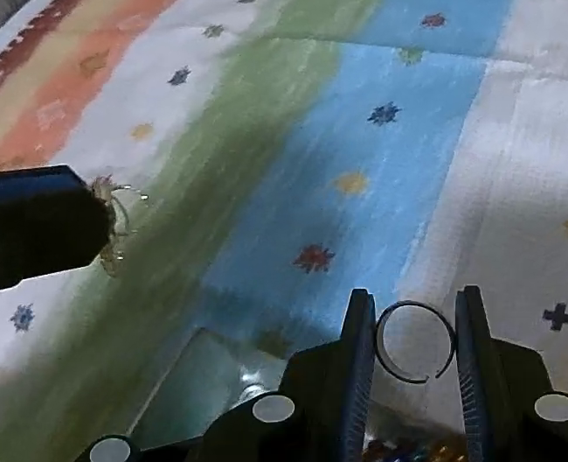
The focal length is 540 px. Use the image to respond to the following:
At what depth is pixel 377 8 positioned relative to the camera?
42.9 centimetres

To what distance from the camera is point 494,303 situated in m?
0.27

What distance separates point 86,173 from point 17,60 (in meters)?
0.28

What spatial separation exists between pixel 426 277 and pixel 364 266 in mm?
36

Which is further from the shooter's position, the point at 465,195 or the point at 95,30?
the point at 95,30

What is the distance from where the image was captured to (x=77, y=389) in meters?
0.30

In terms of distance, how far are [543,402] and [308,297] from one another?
0.756ft

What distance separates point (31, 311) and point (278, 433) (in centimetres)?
32.7

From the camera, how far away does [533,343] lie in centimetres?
24.7

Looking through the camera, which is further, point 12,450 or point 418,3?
point 418,3

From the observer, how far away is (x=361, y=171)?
0.34 meters

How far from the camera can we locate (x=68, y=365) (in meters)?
0.32

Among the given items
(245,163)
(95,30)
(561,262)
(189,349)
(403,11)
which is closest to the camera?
(189,349)

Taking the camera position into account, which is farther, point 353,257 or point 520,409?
point 353,257

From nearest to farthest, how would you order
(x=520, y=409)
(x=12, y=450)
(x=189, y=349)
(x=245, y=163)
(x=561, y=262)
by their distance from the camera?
1. (x=520, y=409)
2. (x=189, y=349)
3. (x=561, y=262)
4. (x=12, y=450)
5. (x=245, y=163)

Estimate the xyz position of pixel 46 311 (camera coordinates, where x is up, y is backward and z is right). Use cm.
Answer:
(-5.7, -34.6, -16.7)

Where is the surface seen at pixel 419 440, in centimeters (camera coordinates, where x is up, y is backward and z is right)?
(-9.8, -23.1, 5.8)

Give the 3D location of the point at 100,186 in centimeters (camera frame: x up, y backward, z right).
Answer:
(3.0, -39.8, -14.3)

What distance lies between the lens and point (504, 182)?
0.986ft

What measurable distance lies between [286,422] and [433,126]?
0.29m

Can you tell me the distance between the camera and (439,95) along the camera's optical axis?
352mm

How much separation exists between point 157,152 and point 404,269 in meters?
0.21

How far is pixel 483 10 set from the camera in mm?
392
